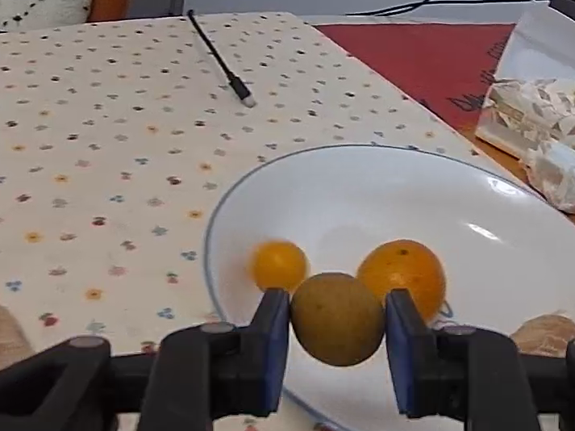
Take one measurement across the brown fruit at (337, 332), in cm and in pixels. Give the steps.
True size ~ 2.4 cm
Opposite edges: (337, 273), (337, 366)
Size in the image = 366 - 273 = 93 px
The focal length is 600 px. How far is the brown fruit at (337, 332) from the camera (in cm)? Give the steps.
Depth = focal length * true size / size in the image = 600 * 2.4 / 93 = 15.5 cm
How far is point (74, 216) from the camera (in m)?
0.293
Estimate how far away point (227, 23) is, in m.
0.579
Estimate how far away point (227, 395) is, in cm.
9.9
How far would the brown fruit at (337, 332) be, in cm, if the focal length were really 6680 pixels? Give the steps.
Depth = focal length * true size / size in the image = 6680 * 2.4 / 93 = 172.4 cm
